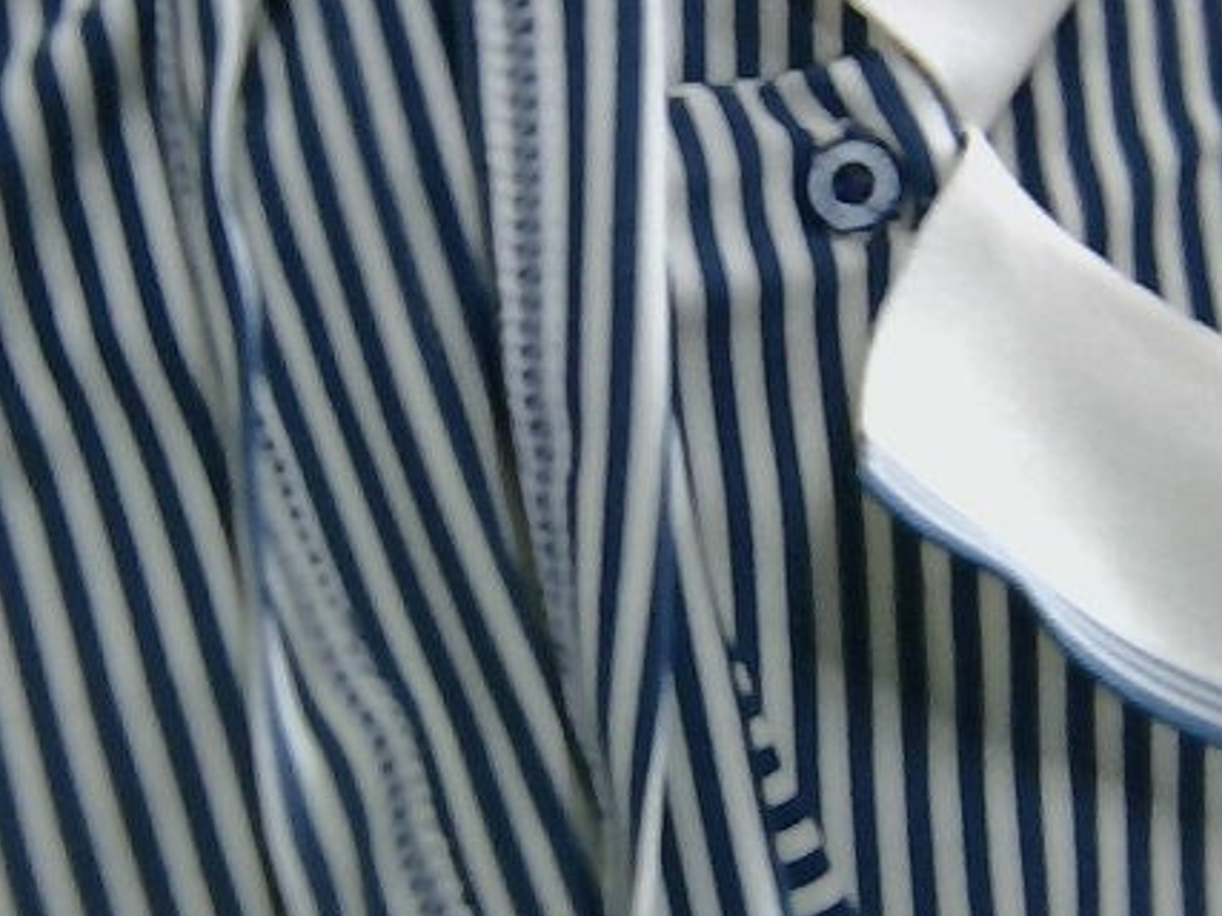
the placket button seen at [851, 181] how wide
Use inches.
0.4
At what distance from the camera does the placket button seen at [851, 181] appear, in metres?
0.146
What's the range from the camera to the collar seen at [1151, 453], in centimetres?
14.4
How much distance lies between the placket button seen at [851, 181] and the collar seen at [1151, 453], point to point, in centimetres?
4.4
